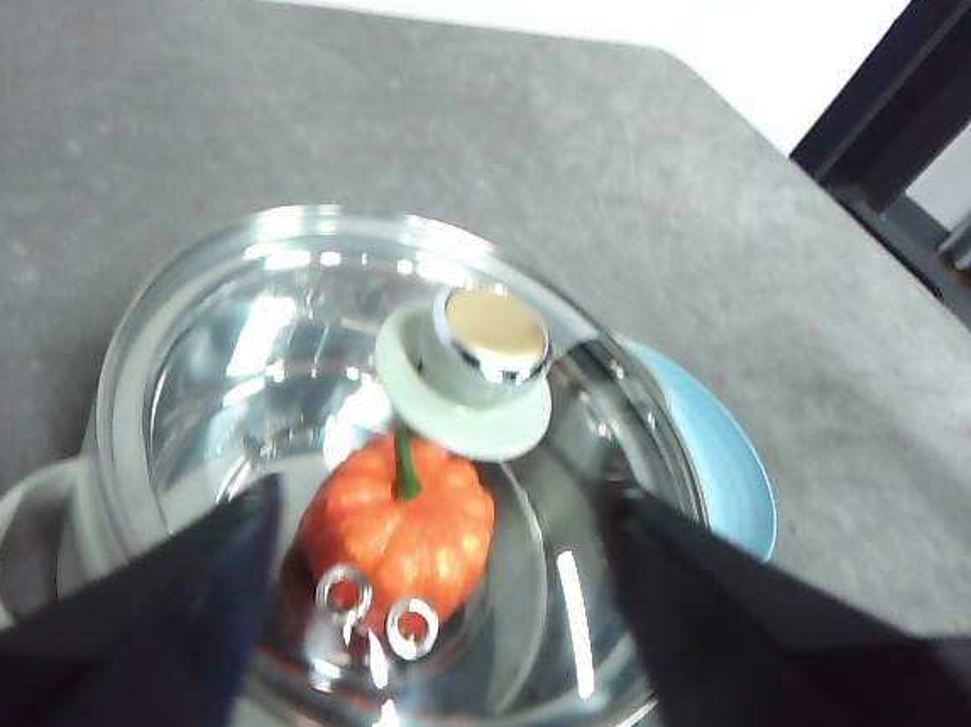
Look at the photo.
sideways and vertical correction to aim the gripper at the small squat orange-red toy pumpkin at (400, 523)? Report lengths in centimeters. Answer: left 1.7, down 10.4
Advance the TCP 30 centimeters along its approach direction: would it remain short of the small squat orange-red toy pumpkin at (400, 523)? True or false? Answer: false
